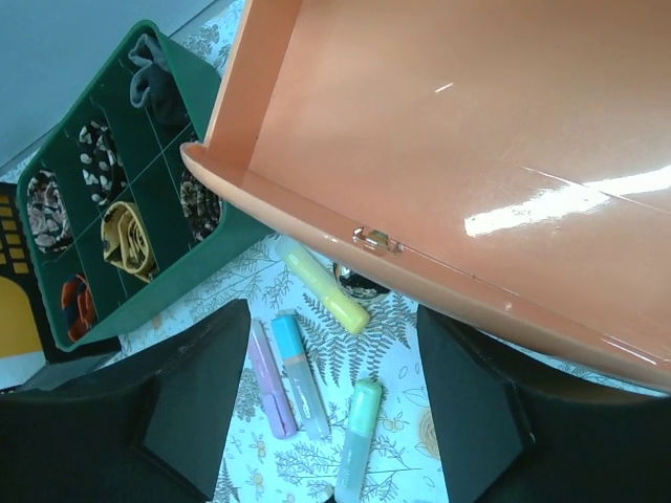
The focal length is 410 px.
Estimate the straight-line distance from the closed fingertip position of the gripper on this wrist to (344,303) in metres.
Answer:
0.21

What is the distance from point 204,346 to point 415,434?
0.956 ft

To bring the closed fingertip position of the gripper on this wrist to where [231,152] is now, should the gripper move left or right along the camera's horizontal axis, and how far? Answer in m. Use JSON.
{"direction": "left", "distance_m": 0.048}

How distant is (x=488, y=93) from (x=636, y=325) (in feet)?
0.30

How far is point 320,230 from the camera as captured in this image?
10.2 cm

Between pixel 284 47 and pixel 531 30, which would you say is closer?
pixel 531 30

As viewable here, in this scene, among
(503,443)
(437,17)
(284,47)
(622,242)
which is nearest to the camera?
(503,443)

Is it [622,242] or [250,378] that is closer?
[622,242]

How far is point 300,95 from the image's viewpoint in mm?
186

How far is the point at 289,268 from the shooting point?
394 millimetres

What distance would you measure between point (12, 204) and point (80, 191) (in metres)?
0.12

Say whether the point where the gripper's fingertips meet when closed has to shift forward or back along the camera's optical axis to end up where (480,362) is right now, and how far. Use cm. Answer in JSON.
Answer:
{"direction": "back", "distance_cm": 6.2}

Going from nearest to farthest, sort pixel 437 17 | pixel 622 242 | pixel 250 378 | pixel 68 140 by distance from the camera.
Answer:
pixel 622 242 < pixel 437 17 < pixel 250 378 < pixel 68 140

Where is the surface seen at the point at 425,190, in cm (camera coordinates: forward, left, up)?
(15.8, -3.4, 2.5)

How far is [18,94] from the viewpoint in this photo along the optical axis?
568 mm

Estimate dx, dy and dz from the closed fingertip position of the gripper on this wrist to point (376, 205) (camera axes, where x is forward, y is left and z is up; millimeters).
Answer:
(19, -18, 40)

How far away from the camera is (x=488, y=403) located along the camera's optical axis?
0.262 feet

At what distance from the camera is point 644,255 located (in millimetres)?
124

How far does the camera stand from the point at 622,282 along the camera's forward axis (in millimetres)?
127

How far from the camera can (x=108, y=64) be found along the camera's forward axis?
1.358 ft

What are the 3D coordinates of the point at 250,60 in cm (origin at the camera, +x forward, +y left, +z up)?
(17.7, 3.7, 8.5)

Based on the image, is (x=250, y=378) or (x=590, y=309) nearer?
(x=590, y=309)

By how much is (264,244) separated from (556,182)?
1.057 ft

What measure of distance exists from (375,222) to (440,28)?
77mm

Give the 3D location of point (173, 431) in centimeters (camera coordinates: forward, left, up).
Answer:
(8.2, 3.3, -3.5)

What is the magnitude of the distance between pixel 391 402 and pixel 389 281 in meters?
0.29

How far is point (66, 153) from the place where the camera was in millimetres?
495
